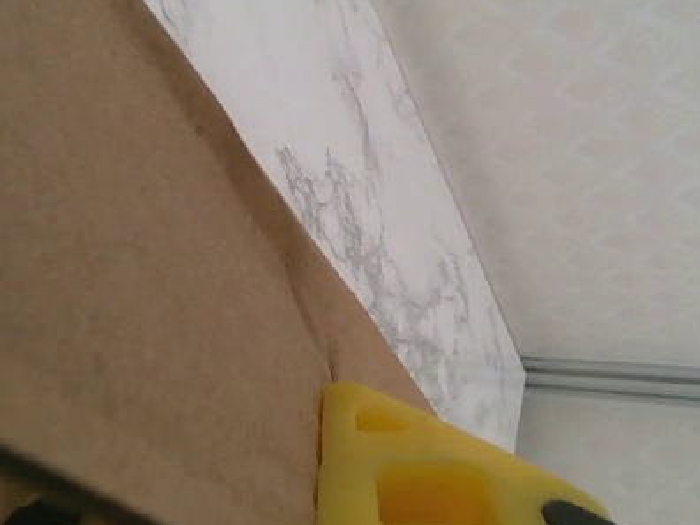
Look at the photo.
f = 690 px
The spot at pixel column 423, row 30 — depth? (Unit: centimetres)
About 52.6 cm
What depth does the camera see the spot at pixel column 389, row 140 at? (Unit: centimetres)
About 50.5 cm
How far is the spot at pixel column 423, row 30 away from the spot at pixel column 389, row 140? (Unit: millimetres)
About 96 mm
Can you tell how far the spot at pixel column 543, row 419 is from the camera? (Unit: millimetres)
About 873 mm
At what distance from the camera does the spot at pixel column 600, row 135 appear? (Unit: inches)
About 22.2 in
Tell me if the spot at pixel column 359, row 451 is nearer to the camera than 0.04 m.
No
